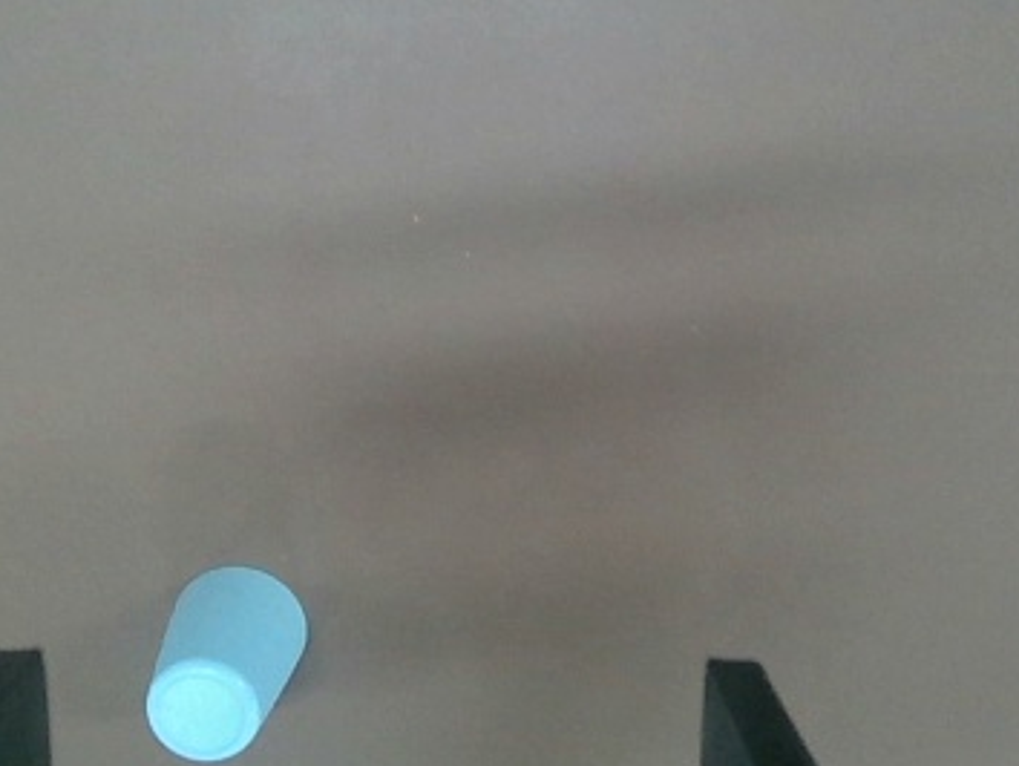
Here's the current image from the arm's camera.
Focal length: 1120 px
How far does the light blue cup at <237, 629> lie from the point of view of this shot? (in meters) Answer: 0.568
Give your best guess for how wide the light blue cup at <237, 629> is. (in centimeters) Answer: 6.6
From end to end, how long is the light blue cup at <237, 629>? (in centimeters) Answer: 10.3
